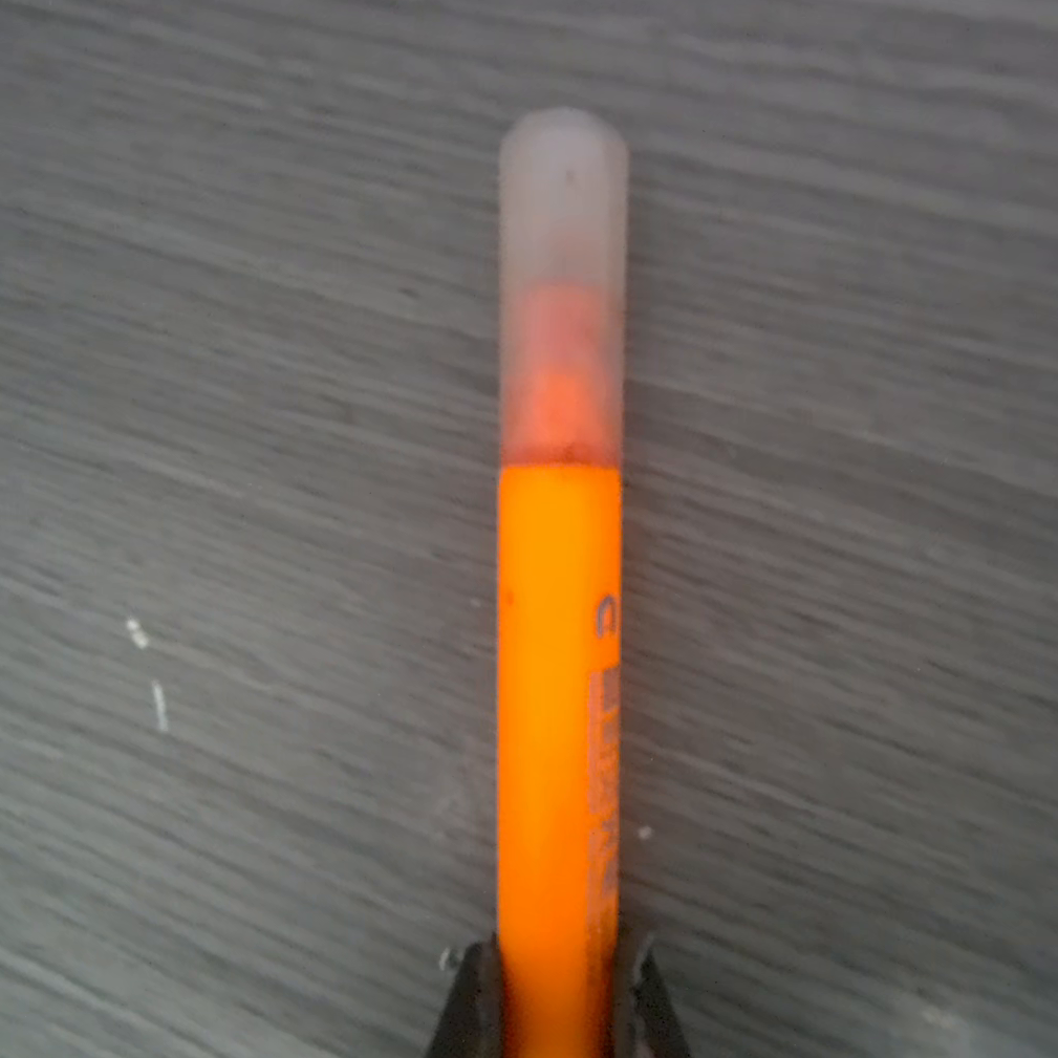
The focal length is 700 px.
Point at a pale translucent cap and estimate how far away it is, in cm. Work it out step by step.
Location: (568, 233)
Edge pixels: (501, 282), (624, 284)
Apparent span = sqrt((624 - 501)**2 + (284 - 282)**2) = 123 px
Actual span ~ 1.4 cm
Depth = focal length * actual span / apparent span = 700 * 1.4 / 123 = 8.0 cm
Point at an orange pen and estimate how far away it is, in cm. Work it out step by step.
Location: (561, 398)
Edge pixels: (498, 652), (619, 653)
Apparent span = sqrt((619 - 498)**2 + (653 - 652)**2) = 121 px
Actual span ~ 1.4 cm
Depth = focal length * actual span / apparent span = 700 * 1.4 / 121 = 8.1 cm
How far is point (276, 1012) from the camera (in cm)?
10.8
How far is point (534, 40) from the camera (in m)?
0.089
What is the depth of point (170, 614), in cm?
10.6
